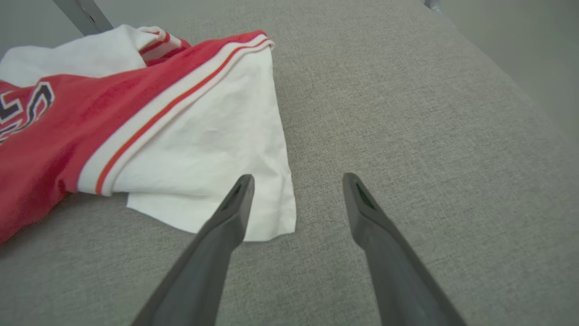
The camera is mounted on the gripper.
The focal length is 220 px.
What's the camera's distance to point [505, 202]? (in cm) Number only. 14.0
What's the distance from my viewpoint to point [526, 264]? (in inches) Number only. 4.8
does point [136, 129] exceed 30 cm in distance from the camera No.
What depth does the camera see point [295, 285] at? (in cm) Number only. 12.5
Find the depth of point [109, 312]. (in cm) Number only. 12.4
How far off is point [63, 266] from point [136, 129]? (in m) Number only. 0.104
